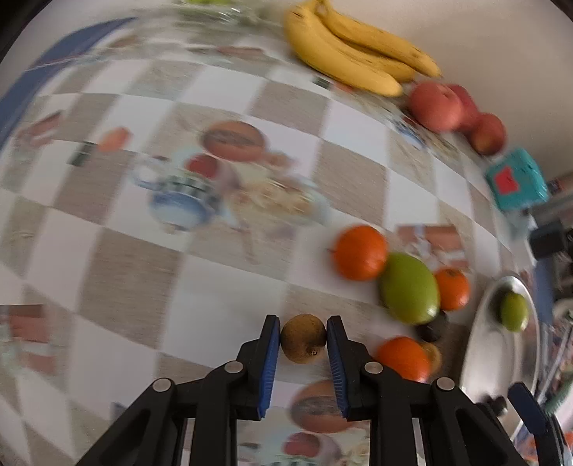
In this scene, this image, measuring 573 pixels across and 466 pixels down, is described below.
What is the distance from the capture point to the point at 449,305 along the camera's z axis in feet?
0.471

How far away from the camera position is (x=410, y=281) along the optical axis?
0.134 m

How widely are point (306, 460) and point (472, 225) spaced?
0.925 ft

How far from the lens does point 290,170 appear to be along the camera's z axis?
0.568 feet

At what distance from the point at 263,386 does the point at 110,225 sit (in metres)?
0.138

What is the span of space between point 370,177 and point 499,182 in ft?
0.835

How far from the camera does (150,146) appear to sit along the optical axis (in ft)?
0.505

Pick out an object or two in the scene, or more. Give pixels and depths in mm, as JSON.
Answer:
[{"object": "small brown fruit", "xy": [303, 338], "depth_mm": 112}]

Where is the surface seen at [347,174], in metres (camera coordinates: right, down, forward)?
(0.048, -0.047, 0.184)

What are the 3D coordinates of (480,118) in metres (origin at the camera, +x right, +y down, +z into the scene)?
(0.303, -0.197, 0.258)

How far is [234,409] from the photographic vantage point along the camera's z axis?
6.2 centimetres

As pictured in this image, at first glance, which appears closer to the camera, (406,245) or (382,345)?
(382,345)

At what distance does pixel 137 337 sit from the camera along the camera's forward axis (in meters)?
0.111

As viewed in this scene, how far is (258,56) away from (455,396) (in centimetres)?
32.3

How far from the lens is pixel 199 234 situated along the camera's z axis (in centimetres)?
14.2

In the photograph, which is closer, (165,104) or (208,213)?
(208,213)

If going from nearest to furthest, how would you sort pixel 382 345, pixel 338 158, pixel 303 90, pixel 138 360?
pixel 138 360 → pixel 382 345 → pixel 338 158 → pixel 303 90

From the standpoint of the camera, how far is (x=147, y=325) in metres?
0.116
